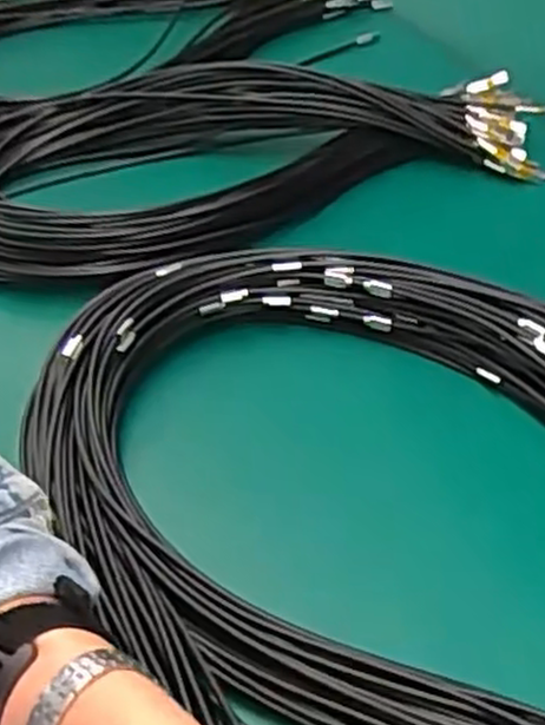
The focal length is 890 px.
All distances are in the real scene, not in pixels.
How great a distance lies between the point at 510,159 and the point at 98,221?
0.324m

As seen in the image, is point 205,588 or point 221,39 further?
point 221,39

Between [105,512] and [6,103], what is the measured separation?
45.3cm

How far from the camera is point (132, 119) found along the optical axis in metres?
0.719

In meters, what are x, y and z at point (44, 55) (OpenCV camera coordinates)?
(-0.234, -0.314, 0.923)

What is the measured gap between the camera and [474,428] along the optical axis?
535 mm

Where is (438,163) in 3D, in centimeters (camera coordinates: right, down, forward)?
(13.2, -15.8, 70.9)

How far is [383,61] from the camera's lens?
2.940 feet

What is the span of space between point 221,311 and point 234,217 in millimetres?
95

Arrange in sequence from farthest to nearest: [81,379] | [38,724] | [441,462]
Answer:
[441,462] → [81,379] → [38,724]

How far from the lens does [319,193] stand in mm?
661

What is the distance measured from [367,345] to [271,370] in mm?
65

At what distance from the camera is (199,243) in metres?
0.613

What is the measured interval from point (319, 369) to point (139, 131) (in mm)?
275

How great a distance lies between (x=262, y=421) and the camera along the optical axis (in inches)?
23.08

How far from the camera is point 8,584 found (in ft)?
1.052

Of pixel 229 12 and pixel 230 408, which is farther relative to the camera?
pixel 229 12

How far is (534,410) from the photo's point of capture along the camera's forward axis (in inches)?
20.01

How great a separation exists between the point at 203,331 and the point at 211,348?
0.49 inches

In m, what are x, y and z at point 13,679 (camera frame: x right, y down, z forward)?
(-0.085, 0.104, 0.289)

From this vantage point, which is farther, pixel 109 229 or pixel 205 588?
pixel 109 229

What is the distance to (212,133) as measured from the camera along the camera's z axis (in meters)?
0.724

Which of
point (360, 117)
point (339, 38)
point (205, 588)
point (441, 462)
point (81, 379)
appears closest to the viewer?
point (205, 588)
